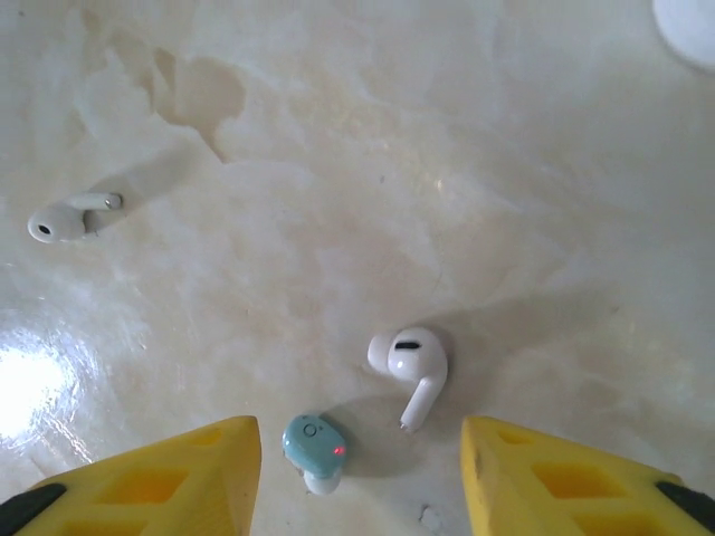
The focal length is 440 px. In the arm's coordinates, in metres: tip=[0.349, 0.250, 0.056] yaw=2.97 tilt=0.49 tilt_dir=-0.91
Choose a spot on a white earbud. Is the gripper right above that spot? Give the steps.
White earbud: at (58, 222)
Spot straight below the gripper: (407, 377)
Gap right in the image ≈ -0.126 m
Gap up in the image ≈ 0.044 m
Image right, in the arm's axes = (cos(yaw), sin(yaw)) = (cos(2.97), sin(2.97)) = (-0.985, 0.171)
Image up, in the arm's axes = (-sin(yaw), cos(yaw)) = (-0.171, -0.985)
Move = gap right × image right + gap up × image up = -0.126 × (-0.985, 0.171) + 0.044 × (-0.171, -0.985) = (0.117, -0.065) m
Target = tip + move = (0.349, 0.250) + (0.117, -0.065) = (0.466, 0.185) m
Distance to move = √(0.117² + (-0.065)²) = 0.134 m
Lined up (within 0.02 m)? 0.134 ≥ 0.02, so no
